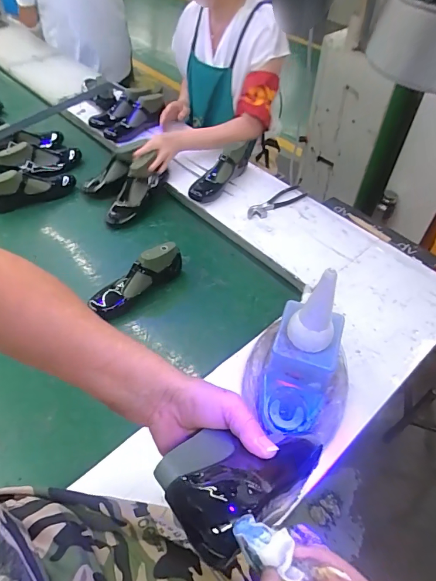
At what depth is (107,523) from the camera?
456 millimetres

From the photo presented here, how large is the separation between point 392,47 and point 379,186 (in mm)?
585

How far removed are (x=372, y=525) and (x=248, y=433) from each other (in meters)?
1.260

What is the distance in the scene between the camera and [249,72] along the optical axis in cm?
114.7

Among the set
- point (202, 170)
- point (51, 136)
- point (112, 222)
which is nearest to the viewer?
point (112, 222)

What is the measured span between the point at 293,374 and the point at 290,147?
203.7 centimetres

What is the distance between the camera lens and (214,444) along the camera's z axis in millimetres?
348

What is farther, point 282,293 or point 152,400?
point 282,293

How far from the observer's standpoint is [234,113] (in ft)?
4.151

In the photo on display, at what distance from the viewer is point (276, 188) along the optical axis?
109.0cm

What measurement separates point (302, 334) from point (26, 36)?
90.60 inches

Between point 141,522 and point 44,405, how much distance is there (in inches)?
14.19

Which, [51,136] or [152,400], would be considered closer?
[152,400]

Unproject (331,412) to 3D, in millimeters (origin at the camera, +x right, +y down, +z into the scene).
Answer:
(190, 203, 657)

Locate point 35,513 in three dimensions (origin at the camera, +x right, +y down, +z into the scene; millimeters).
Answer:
(-187, 229, 405)

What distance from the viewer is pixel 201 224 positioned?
105.0 centimetres

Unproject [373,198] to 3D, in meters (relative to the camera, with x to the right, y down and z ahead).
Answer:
(0.725, -0.432, 1.847)

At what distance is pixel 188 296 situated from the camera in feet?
3.013

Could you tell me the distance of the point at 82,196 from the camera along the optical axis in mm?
1148

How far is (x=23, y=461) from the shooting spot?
642mm

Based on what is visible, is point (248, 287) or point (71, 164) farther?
point (71, 164)

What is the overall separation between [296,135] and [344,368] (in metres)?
2.235

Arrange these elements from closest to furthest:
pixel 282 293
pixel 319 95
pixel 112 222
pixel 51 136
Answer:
1. pixel 282 293
2. pixel 112 222
3. pixel 51 136
4. pixel 319 95
